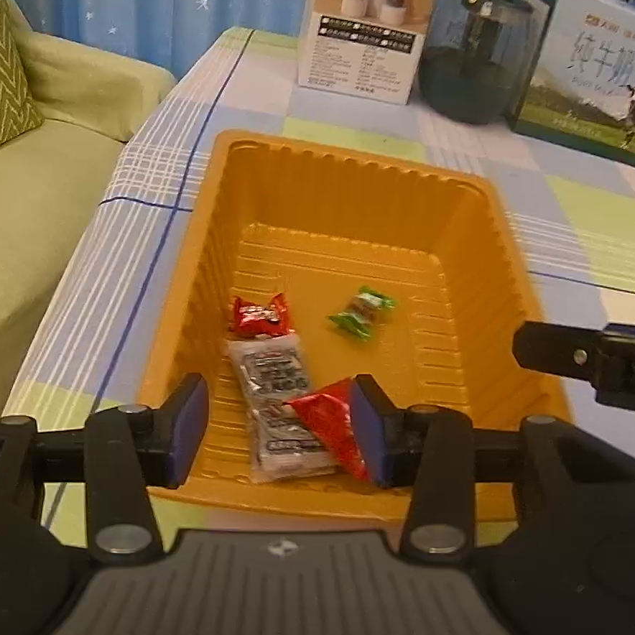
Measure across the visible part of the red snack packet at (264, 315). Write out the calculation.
True size ≈ 3.5 cm
Edges: (232, 318), (288, 314)
Apparent size = √((288 - 232)² + (318 - 314)²) = 56 px
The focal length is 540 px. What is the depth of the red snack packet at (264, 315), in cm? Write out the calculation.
Distance from the camera = focal length · true size / apparent size = 540 · 3.5 / 56 = 33.8 cm
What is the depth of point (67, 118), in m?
1.089
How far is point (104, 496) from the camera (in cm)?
6.9
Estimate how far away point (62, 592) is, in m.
0.048
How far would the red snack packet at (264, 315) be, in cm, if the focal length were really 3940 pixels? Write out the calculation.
Distance from the camera = focal length · true size / apparent size = 3940 · 3.5 / 56 = 246.2 cm
